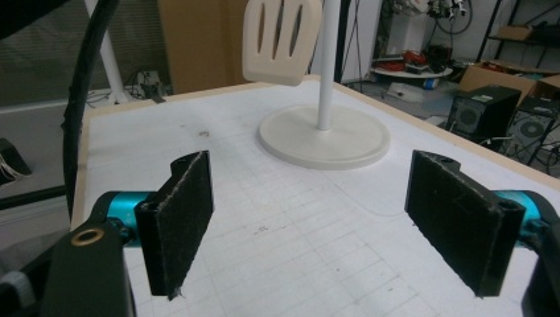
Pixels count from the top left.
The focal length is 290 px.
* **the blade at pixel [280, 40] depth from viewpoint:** 28.7 cm
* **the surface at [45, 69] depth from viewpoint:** 217.1 cm
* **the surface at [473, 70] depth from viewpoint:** 239.4 cm
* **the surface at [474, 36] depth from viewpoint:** 295.9 cm
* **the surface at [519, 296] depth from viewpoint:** 22.4 cm
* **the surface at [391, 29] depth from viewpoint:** 305.7 cm
